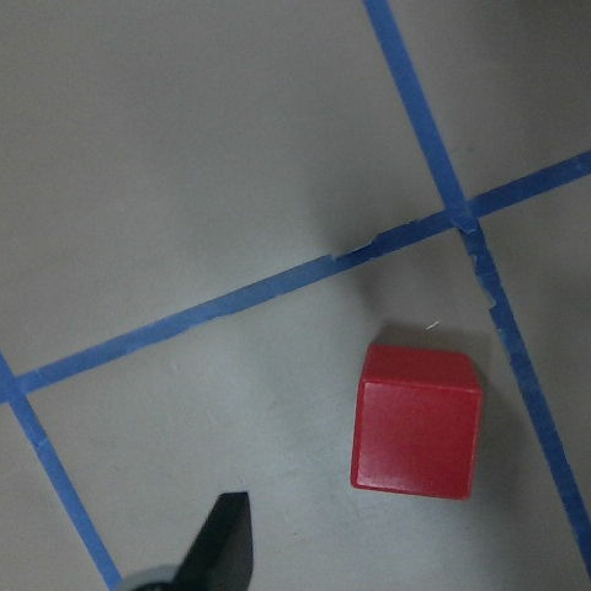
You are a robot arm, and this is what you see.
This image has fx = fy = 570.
Input: What's the remaining forward stroke to the red block near (420, 394) in inches? Digits only.
Output: 2.6
Input: From the end effector's own viewpoint, up or down to point at the red block near (420, 394)?
Output: up
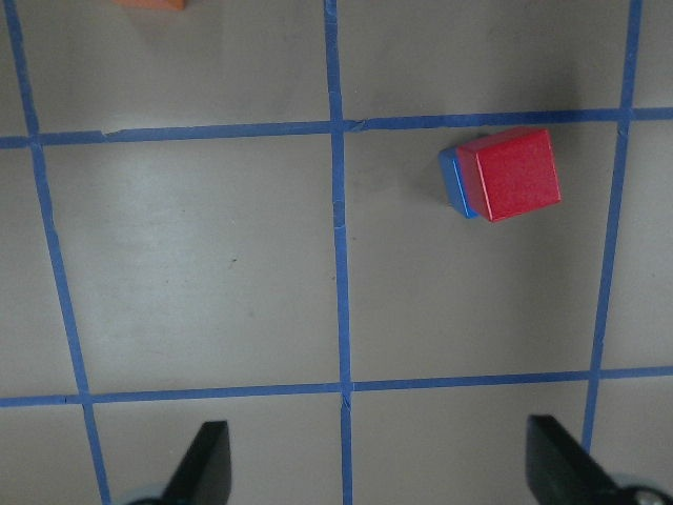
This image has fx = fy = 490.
Input: What's the remaining forward stroke to the red block near (508, 168) in inches? Digits only.
Output: 7.1
Input: From the end effector's own viewpoint, up or down to point at the red block near (508, 168)?
Output: up
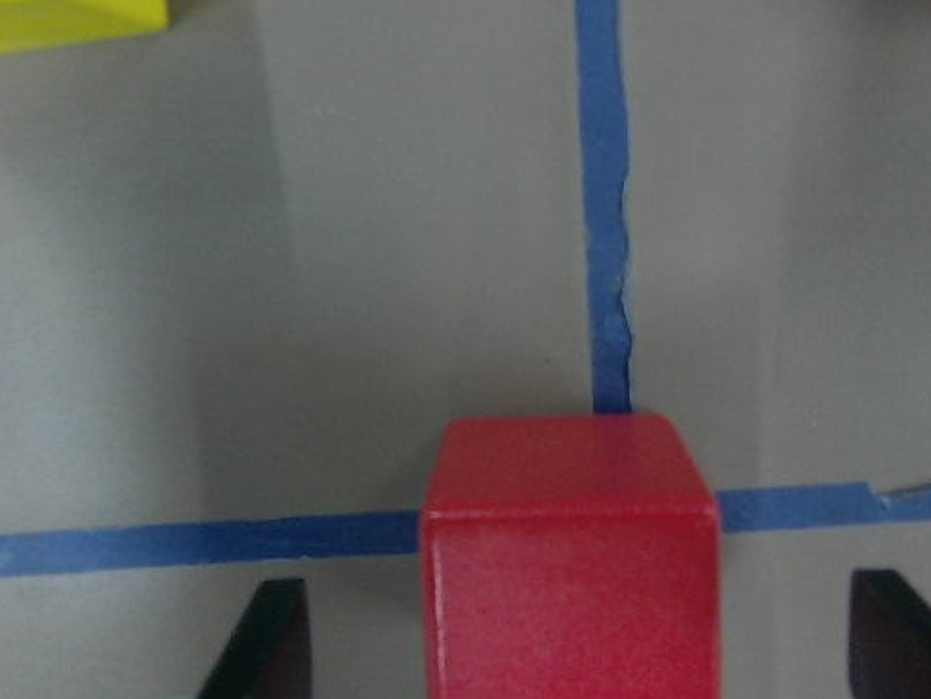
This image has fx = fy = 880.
Input: From the end effector's own viewpoint, up or down to point at the red block near (571, 529)?
Output: up
